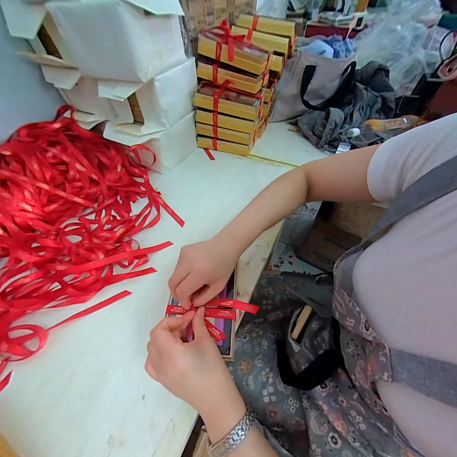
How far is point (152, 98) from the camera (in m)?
0.447
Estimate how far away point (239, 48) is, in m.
0.483
